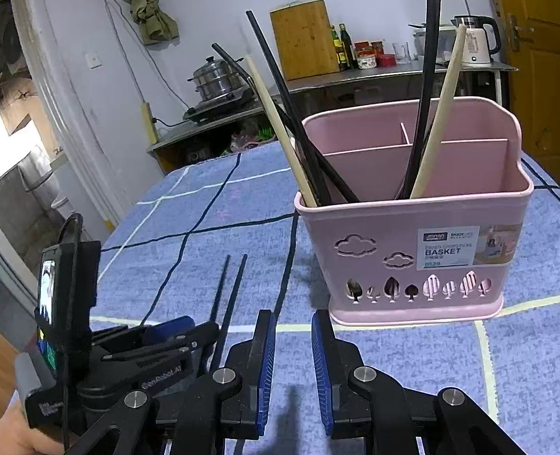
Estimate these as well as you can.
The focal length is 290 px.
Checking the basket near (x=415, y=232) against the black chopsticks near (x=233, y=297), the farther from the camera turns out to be the black chopsticks.
